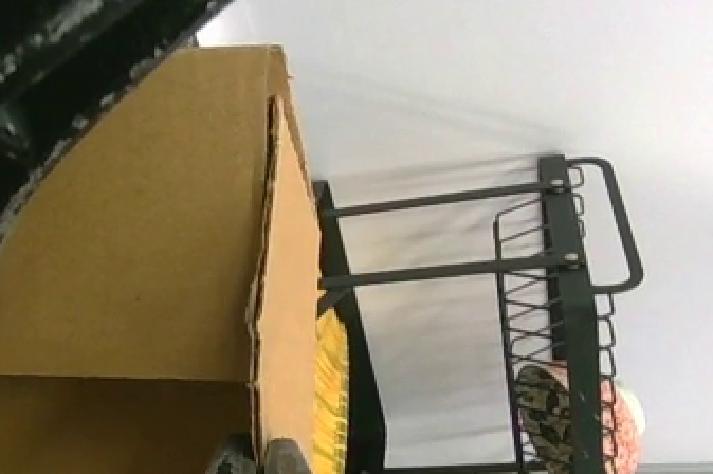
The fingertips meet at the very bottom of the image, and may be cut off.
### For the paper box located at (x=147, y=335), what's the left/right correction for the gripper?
Around 1.9 cm to the left.

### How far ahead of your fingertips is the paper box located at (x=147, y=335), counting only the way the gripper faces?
Roughly 1.5 cm.

